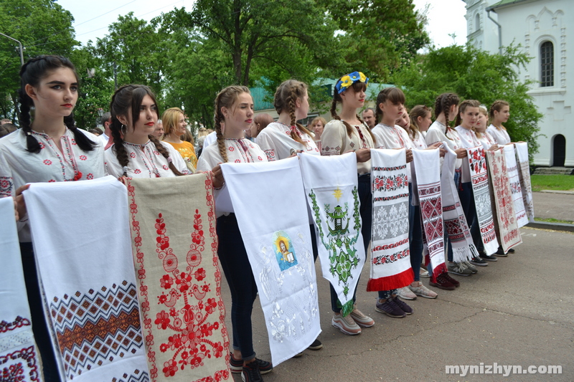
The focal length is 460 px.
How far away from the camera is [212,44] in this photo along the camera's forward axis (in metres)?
23.7

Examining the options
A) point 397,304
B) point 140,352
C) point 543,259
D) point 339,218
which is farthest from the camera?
point 543,259

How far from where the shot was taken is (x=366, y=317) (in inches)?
162

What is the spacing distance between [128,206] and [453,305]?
136 inches

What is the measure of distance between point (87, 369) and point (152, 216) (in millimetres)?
814

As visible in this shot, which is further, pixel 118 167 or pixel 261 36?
pixel 261 36

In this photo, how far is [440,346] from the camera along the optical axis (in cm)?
366

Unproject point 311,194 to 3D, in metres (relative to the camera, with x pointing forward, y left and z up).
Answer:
(3.41, -0.18, -0.03)

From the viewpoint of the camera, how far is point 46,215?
2.18m

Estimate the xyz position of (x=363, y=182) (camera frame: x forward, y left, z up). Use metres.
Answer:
(3.97, -0.66, 0.07)

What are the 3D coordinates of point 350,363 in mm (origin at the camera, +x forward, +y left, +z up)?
(3441, -473, -1281)

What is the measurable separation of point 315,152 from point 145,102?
62.0 inches

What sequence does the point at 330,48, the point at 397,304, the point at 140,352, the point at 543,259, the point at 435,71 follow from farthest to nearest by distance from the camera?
1. the point at 330,48
2. the point at 435,71
3. the point at 543,259
4. the point at 397,304
5. the point at 140,352

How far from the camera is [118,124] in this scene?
276 centimetres

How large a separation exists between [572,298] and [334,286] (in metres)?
2.74

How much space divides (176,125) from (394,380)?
396 centimetres

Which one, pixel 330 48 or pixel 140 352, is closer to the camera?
pixel 140 352

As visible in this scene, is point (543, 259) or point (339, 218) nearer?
point (339, 218)

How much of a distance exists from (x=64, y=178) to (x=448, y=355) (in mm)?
2916

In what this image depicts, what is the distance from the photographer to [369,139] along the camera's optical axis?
412 cm

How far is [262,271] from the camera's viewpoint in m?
2.92

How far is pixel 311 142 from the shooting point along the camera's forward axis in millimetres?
3947

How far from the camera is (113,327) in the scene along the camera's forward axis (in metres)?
2.41
